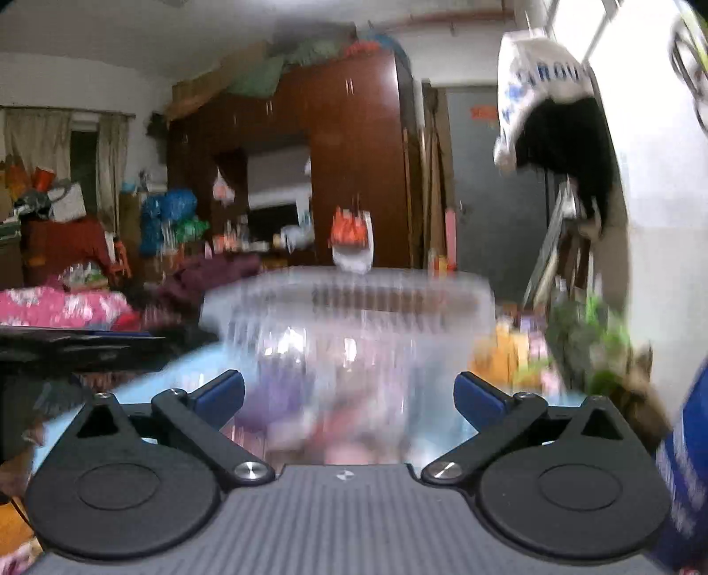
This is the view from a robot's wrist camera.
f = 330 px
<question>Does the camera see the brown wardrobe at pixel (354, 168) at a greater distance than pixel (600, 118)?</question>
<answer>yes</answer>
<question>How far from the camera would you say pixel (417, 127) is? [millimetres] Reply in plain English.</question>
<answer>Pixel (417, 127) sits 2567 millimetres from the camera.</answer>
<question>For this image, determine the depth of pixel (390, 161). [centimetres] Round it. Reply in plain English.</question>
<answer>From the lens, pixel (390, 161) is about 231 centimetres away.</answer>
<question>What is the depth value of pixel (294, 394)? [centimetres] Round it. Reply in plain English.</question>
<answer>The estimated depth of pixel (294, 394) from the camera is 28 centimetres.</answer>
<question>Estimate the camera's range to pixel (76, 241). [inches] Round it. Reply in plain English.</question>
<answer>From the lens, pixel (76, 241) is about 89 inches away.</answer>
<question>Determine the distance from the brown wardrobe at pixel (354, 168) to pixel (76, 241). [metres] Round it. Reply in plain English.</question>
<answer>Between the brown wardrobe at pixel (354, 168) and pixel (76, 241), the distance is 2.63 metres.</answer>
